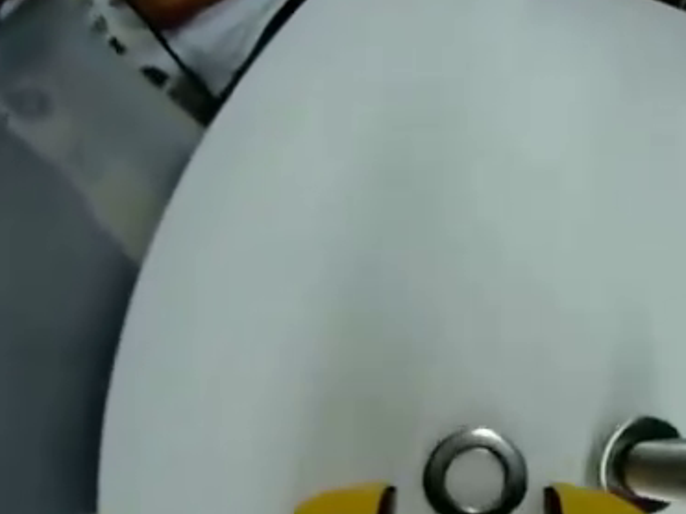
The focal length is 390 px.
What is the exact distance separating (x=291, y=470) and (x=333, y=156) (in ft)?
0.454

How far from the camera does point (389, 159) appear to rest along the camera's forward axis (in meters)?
0.178

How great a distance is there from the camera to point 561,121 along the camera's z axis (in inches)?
6.60

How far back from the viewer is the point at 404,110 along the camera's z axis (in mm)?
192

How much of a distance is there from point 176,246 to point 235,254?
40 millimetres

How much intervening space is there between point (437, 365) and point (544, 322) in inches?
1.68

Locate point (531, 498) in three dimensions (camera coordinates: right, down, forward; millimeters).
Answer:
(59, 80, 101)

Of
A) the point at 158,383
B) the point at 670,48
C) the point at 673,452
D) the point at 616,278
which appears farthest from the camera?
the point at 670,48

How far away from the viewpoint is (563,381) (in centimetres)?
11.5

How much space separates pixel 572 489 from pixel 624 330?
2.79 inches

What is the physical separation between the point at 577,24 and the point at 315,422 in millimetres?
292

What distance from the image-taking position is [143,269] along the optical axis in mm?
192

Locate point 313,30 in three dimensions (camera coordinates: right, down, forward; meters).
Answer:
(-0.033, -0.166, 0.257)

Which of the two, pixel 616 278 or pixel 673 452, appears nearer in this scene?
pixel 673 452

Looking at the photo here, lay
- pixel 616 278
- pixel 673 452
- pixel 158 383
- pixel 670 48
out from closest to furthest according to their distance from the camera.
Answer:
pixel 673 452 < pixel 616 278 < pixel 158 383 < pixel 670 48

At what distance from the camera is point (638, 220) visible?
134mm

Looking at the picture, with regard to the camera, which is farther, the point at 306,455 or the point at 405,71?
the point at 405,71

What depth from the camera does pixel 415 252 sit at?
15.3 cm

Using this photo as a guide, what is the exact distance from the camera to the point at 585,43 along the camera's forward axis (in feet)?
0.643

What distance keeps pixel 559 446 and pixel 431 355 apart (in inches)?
2.20

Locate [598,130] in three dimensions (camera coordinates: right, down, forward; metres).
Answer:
(0.122, -0.070, 0.161)

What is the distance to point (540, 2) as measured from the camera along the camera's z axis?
0.228m

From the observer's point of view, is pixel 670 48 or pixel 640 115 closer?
pixel 640 115
